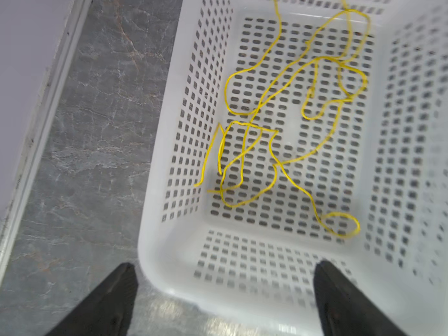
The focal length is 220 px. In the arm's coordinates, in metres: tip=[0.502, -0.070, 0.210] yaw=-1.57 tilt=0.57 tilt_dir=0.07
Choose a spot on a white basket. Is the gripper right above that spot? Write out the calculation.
White basket: at (401, 169)
Spot straight below the gripper: (225, 211)
Gap right in the image ≈ 0.175 m
Gap up in the image ≈ 0.046 m
Image right, in the arm's axes = (cos(yaw), sin(yaw)) = (cos(-1.57), sin(-1.57)) = (0.001, -1.000)
Image up, in the arm's axes = (-sin(yaw), cos(yaw)) = (1.000, 0.001)
Move = gap right × image right + gap up × image up = 0.175 × (0.001, -1.000) + 0.046 × (1.000, 0.001) = (0.046, -0.175) m
Goal = tip + move = (0.502, -0.070) + (0.046, -0.175) = (0.548, -0.245) m
Distance to move = √(0.046² + (-0.175)²) = 0.181 m
Lined up (within 0.02 m)? 0.181 ≥ 0.02, so no
